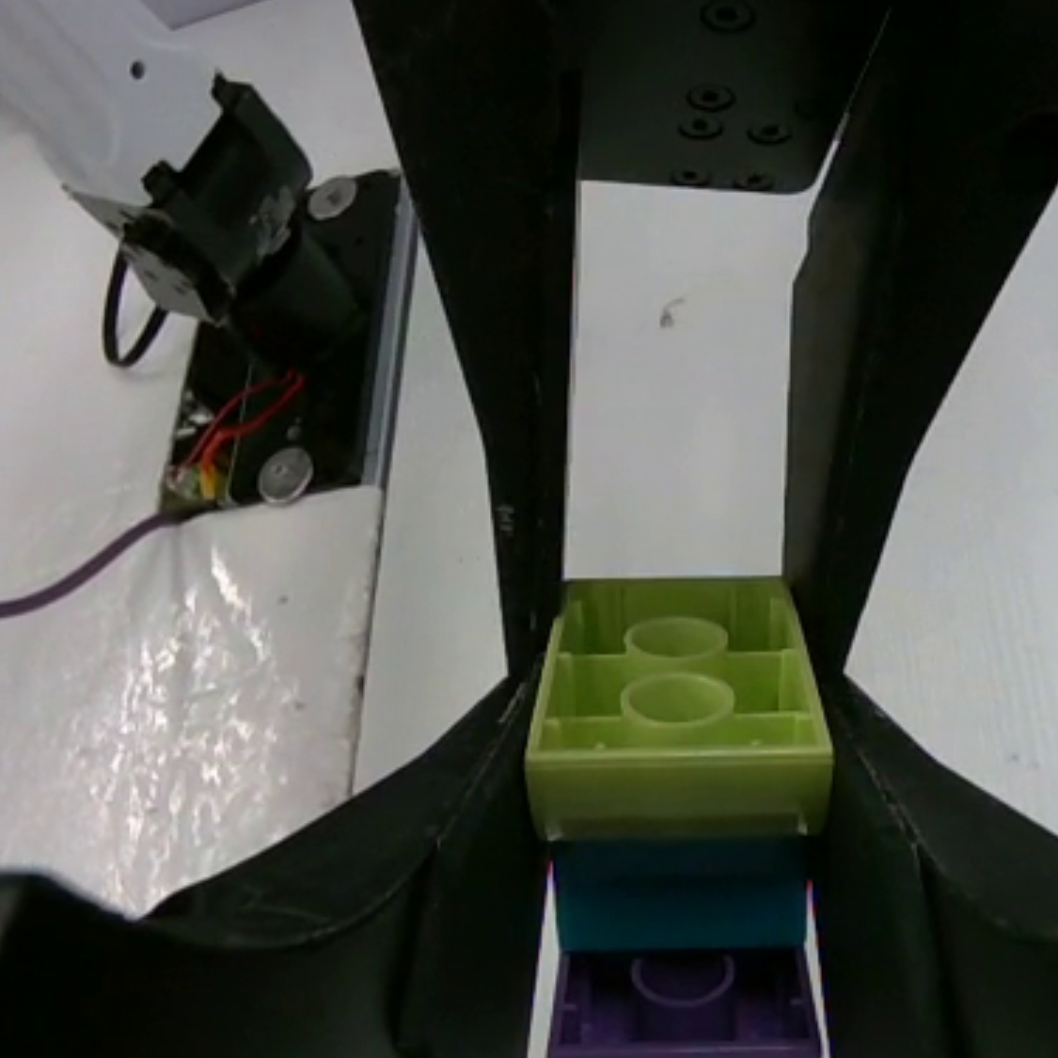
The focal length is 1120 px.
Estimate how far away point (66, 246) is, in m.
0.682
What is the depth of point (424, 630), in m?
0.478
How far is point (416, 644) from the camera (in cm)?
47.6
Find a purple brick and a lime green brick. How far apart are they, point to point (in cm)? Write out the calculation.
Purple brick: pixel (667, 1022), depth ~ 12.7 cm
Lime green brick: pixel (678, 726), depth ~ 11.9 cm
Gap in the image plane ~ 3.6 cm
Depth gap = 12.7 - 11.9 = 0.8 cm
Total distance = sqrt(gap in the image plane**2 + depth gap**2) = sqrt(3.6**2 + 0.8**2) = 3.7 cm
